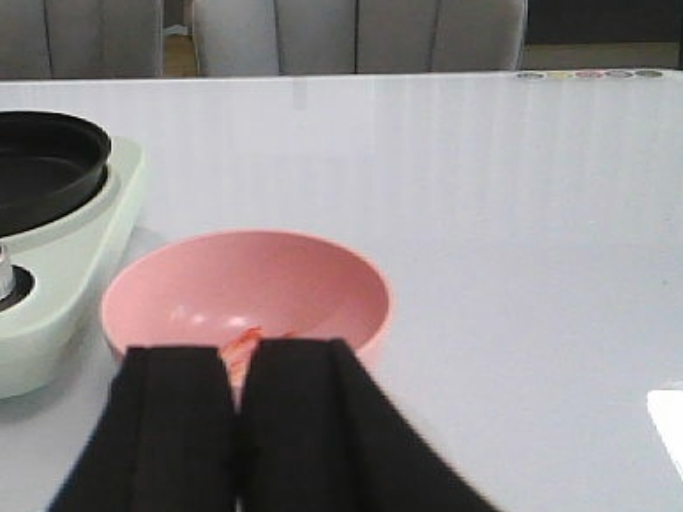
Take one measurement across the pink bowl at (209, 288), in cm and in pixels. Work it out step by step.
Physical size ~ 12.9 cm
Edges: (109, 290), (391, 300)
Apparent size = sqrt((391 - 109)**2 + (300 - 290)**2) = 282 px
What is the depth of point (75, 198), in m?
0.48
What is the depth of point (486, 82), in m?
0.86
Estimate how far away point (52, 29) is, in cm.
183.0
